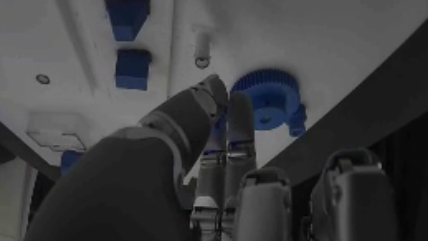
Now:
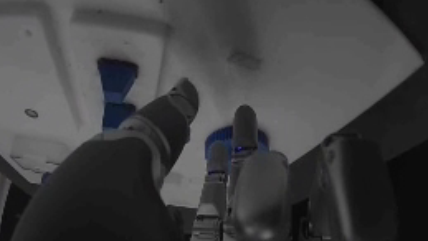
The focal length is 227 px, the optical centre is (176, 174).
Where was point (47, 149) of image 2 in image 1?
[62, 121]
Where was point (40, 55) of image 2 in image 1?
[45, 4]
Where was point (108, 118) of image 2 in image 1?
[121, 69]
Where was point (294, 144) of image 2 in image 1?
[326, 89]
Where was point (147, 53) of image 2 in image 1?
out of view
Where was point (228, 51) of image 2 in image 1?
out of view
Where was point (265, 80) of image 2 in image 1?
[291, 7]
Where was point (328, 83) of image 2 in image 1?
[359, 9]
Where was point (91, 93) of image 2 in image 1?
[102, 41]
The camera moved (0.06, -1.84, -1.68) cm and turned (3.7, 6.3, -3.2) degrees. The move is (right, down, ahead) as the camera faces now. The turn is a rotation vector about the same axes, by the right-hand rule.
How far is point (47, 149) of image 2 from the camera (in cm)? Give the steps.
Match in image 1: (62, 121)
Lens distortion: too large to triangulate
Estimated depth ≈ 23.6 cm
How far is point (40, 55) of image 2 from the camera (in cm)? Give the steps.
Match in image 1: (45, 4)
Lens distortion: too large to triangulate
Estimated depth ≈ 11.8 cm
